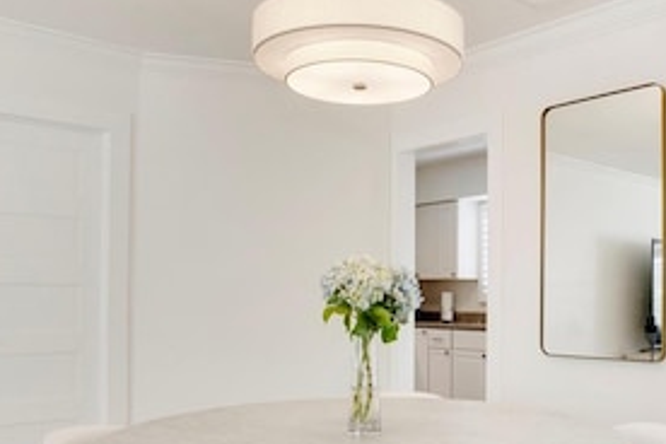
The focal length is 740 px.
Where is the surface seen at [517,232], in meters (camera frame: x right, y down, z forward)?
(0.94, 0.06, 3.69)

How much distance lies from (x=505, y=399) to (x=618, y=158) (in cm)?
132

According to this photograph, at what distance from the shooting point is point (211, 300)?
4.31 m

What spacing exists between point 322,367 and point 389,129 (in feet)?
5.03

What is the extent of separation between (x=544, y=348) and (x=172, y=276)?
2062mm

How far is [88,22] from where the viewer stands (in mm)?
3885

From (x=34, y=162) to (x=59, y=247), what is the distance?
1.42 ft

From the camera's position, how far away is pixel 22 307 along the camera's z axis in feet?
13.0

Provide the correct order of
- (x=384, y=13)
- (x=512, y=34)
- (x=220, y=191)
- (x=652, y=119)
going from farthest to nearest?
(x=220, y=191), (x=512, y=34), (x=652, y=119), (x=384, y=13)

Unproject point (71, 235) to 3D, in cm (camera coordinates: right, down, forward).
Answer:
(-133, 9, 411)

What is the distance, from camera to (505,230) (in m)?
3.74

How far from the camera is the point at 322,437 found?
6.74ft

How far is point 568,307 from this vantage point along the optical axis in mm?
3414

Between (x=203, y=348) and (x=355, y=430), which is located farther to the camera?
(x=203, y=348)

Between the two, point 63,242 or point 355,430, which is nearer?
point 355,430

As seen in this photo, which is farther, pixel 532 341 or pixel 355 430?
pixel 532 341

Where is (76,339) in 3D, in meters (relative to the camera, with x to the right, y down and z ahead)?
(-1.31, 0.63, 4.07)

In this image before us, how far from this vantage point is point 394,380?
4573mm

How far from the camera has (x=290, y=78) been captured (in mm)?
2306

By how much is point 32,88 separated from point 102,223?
28.6 inches

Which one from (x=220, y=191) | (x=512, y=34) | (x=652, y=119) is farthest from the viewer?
(x=220, y=191)

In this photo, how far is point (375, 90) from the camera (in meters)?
2.31

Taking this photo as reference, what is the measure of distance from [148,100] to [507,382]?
8.10 feet
